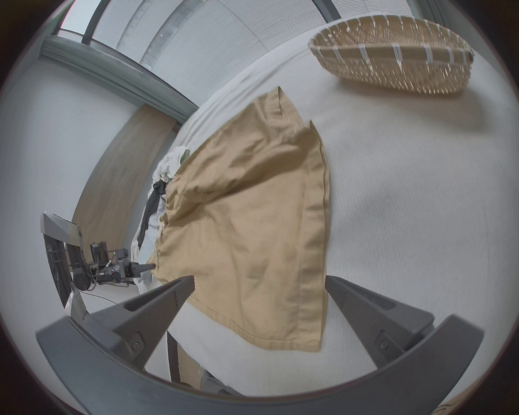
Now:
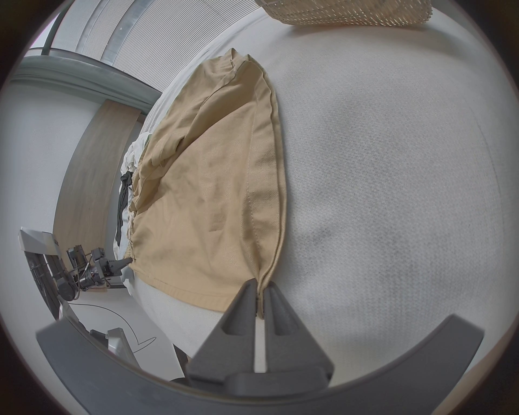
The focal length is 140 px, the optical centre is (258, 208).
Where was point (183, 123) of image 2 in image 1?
[235, 163]
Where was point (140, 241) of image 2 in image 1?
[168, 253]
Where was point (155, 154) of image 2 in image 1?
[204, 184]
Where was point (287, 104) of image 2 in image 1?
[337, 178]
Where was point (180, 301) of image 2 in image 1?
[209, 319]
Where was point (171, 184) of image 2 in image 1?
[215, 216]
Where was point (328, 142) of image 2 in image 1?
[365, 224]
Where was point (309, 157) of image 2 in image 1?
[350, 233]
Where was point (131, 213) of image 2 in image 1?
[162, 223]
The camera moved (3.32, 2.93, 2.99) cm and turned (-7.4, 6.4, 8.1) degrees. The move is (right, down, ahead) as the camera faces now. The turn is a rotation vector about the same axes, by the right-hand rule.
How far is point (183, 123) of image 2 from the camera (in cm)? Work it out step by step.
Same point in image 1: (235, 163)
Lens distortion: too large to triangulate
Estimated depth ≈ 15.4 cm
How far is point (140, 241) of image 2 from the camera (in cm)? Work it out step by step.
Same point in image 1: (168, 253)
Lens distortion: too large to triangulate
Estimated depth ≈ 24.9 cm
